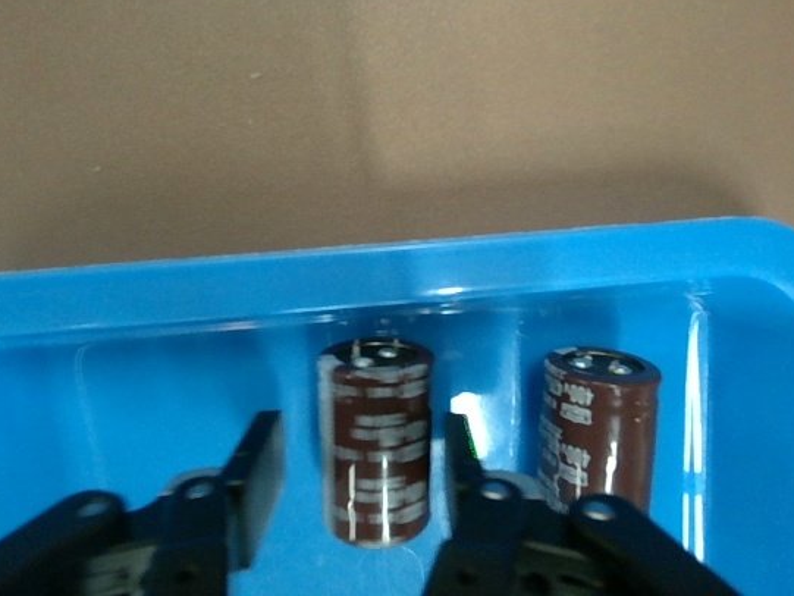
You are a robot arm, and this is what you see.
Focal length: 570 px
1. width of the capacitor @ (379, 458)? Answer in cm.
Around 2.8 cm, I'd say.
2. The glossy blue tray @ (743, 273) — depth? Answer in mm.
Depth: 134 mm.
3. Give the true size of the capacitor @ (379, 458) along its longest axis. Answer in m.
Roughly 0.052 m at its longest.
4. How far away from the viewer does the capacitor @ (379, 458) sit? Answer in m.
About 0.140 m from the camera.
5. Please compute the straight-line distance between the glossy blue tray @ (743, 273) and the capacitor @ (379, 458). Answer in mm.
Somewhere around 98 mm.
